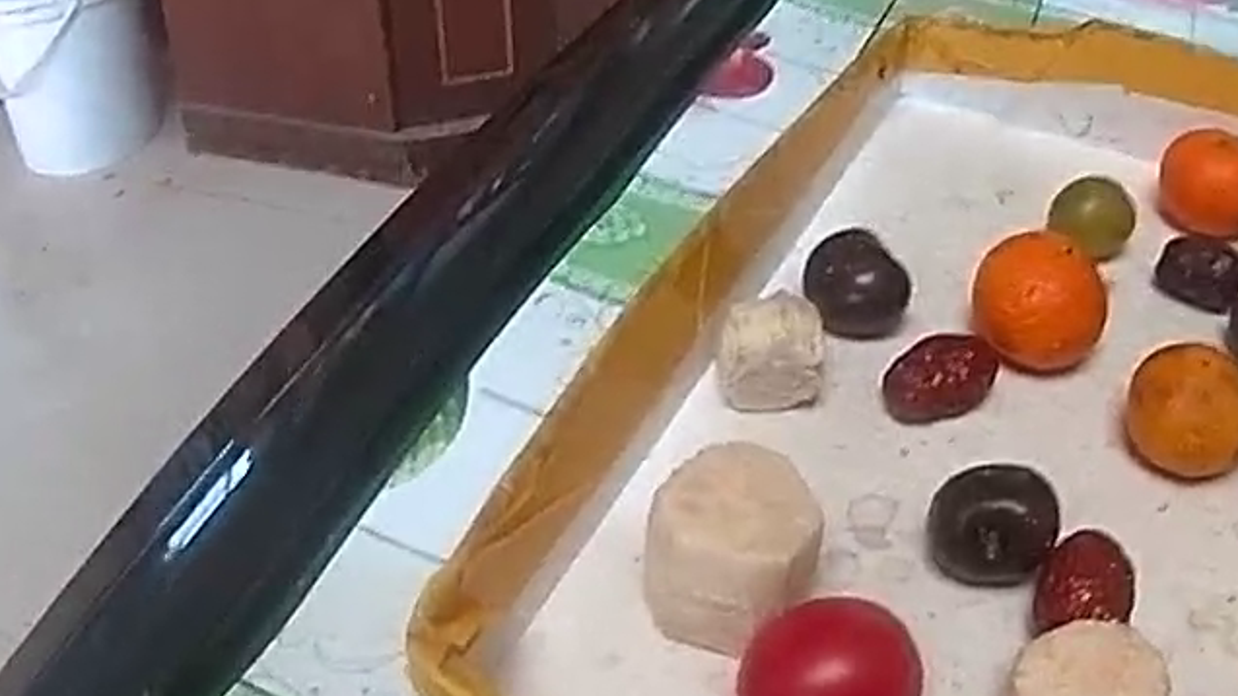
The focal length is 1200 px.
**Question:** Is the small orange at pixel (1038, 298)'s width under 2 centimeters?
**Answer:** no

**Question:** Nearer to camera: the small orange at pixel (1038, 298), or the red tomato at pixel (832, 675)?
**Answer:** the red tomato

